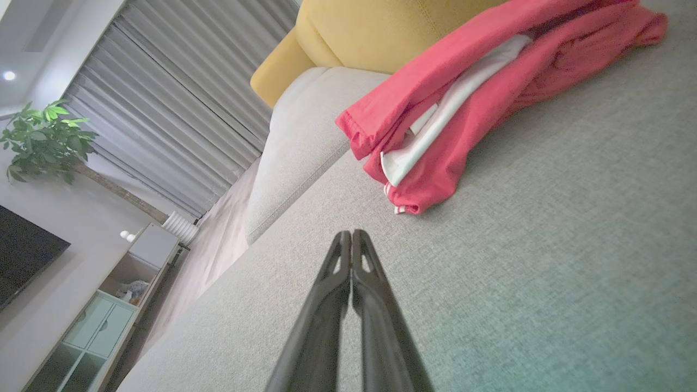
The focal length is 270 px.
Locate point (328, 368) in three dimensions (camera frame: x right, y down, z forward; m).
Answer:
(-0.004, 0.033, 0.058)

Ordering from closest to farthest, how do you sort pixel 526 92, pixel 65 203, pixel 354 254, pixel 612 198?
pixel 354 254 < pixel 612 198 < pixel 526 92 < pixel 65 203

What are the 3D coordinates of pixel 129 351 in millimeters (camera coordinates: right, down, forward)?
(-1803, 1098, 2124)

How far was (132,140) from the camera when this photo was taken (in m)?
3.24

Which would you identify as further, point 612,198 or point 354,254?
point 612,198

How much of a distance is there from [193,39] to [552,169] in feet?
12.60

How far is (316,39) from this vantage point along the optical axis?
146.6 centimetres

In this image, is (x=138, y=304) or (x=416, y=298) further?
(x=138, y=304)

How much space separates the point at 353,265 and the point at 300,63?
280.0 cm

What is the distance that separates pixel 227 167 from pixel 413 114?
3.87 meters

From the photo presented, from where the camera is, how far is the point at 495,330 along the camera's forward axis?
12.6 cm

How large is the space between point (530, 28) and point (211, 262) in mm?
2239

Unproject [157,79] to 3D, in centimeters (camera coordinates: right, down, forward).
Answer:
(-220.9, -159.6, 300.2)

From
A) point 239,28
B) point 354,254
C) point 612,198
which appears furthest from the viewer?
point 239,28

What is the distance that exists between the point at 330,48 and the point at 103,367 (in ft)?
7.97

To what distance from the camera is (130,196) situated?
2917mm

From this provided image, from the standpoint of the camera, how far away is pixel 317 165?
1.925 ft

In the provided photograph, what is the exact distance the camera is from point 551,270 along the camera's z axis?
0.12 meters

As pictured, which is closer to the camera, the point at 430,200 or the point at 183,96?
the point at 430,200

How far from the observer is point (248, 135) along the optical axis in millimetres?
3483

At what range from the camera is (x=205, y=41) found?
115.24 inches

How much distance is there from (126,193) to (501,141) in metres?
3.74

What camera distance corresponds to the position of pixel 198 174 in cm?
358.0
